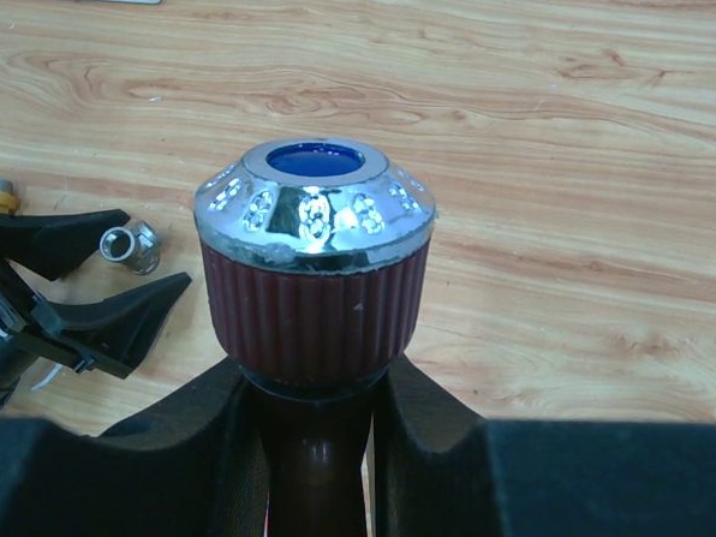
Query: The point at (x=314, y=511): less than 20 cm from camera? Answer yes or no.
Result: Yes
Query: Tell which is farther away: the point at (x=582, y=75) or the point at (x=65, y=233). Reply in plain English.
Result: That's the point at (x=582, y=75).
Query: quick q: the point at (x=663, y=28) under 100 cm from the cam? Answer yes or no.
Result: Yes
Query: Tell me if the point at (x=682, y=107) is nearer to the camera than 100 cm. Answer yes or no.
Result: Yes
Query: Give me the depth of the point at (x=40, y=305). Measure in cm. No need to be exact. Reply in plain English.
Result: Its depth is about 29 cm.
Query: Estimate how far from the lens the point at (x=91, y=19) is. Measure in cm. No need to be exact. Reply in plain English.
Result: The camera is 46 cm from the point at (x=91, y=19).
